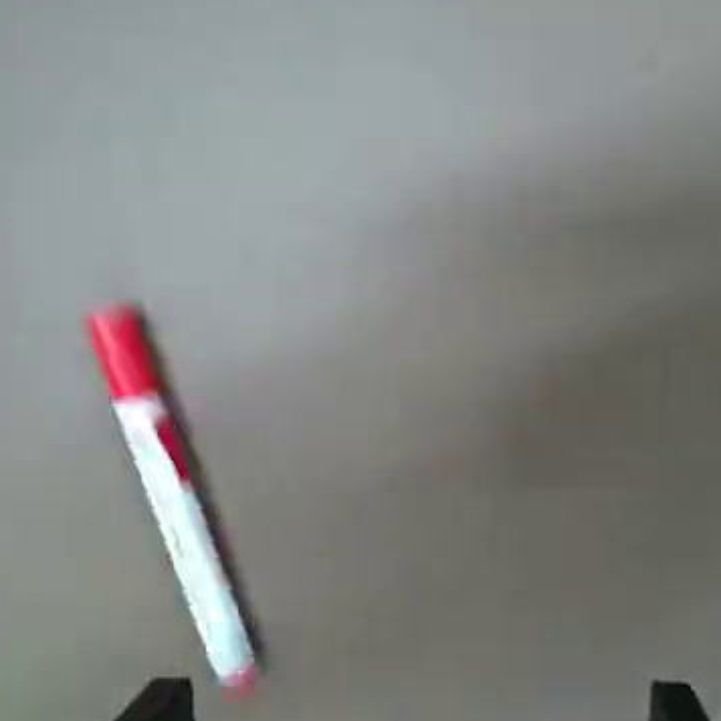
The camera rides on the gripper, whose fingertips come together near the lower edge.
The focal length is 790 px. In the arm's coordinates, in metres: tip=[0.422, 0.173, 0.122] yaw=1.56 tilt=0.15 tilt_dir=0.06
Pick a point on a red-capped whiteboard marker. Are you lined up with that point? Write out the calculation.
Red-capped whiteboard marker: pixel (116, 328)
Where the gripper would land: (446, 490)
Offset right in the picture ≈ -0.105 m
Offset up in the picture ≈ 0.058 m
Picture right, in the arm's axes = (cos(yaw), sin(yaw)) = (cos(1.56), sin(1.56)) = (0.011, 1.000)
Picture up, in the arm's axes = (-sin(yaw), cos(yaw)) = (-1.000, 0.011)
Move = offset right × picture right + offset up × picture up = -0.105 × (0.011, 1.000) + 0.058 × (-1.000, 0.011) = (-0.059, -0.104) m
New position = tip + move = (0.422, 0.173) + (-0.059, -0.104) = (0.363, 0.069) m
Length of the move = √((-0.059)² + (-0.104)²) = 0.120 m
Lined up (within 0.02 m)? 0.120 ≥ 0.02, so no
